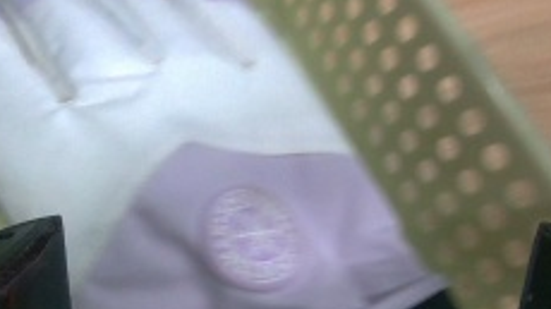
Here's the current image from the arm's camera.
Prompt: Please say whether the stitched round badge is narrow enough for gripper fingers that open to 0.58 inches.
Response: no

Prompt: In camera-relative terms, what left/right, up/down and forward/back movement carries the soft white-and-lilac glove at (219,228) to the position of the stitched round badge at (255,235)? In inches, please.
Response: right by 0.4 inches / down by 0.1 inches / forward by 0.1 inches

